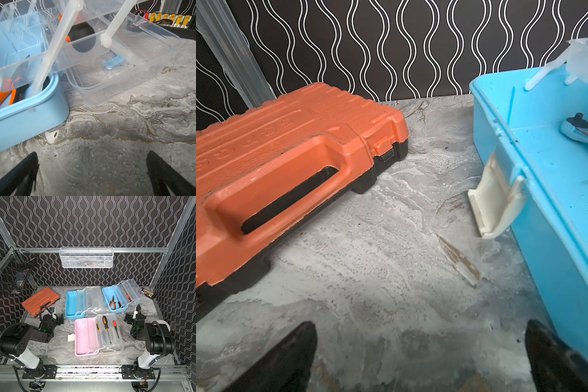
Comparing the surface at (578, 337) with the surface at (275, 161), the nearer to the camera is the surface at (578, 337).
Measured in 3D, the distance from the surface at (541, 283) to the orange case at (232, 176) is 25.3 cm.
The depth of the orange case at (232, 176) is 20.3 cm.
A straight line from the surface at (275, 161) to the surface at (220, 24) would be 34.6 cm long.
